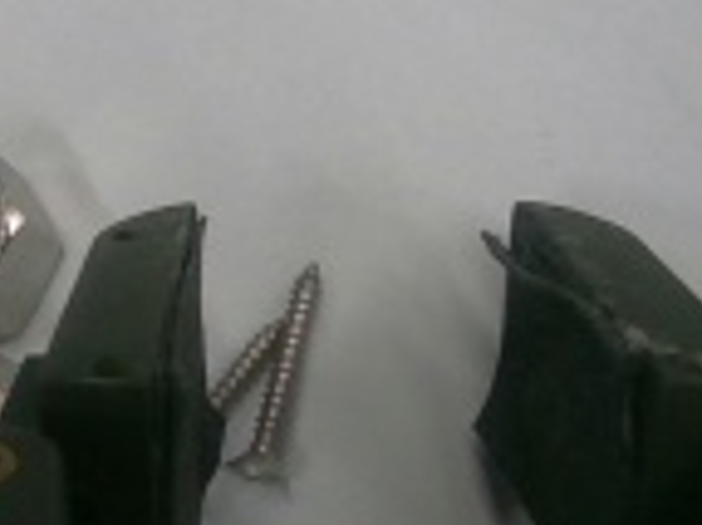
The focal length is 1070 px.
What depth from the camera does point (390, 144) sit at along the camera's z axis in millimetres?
119

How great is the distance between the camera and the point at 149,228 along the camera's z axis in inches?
3.87

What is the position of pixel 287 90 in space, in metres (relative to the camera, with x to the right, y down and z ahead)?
(-0.008, -0.020, 0.123)

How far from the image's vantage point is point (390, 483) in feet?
0.35

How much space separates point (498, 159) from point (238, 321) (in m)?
0.03

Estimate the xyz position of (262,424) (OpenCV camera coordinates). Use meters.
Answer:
(-0.009, 0.017, 0.110)

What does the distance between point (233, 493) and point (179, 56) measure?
5.2 cm

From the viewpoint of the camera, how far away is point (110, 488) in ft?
0.24

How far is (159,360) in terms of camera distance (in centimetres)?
7.7

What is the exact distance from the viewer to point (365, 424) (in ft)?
0.36

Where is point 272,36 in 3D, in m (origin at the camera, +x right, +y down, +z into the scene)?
(-0.009, -0.026, 0.126)

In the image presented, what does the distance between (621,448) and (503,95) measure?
0.05m

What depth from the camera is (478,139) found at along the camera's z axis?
4.61 inches

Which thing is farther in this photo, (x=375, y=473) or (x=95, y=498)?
(x=375, y=473)

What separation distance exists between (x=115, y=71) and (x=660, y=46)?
0.204 ft

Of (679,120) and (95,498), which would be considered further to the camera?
(679,120)

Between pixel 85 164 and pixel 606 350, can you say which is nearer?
pixel 606 350

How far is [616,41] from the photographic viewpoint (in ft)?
0.39

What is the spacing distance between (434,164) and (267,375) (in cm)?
2.9

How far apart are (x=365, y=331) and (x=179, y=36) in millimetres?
43

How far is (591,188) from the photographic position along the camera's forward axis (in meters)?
0.11
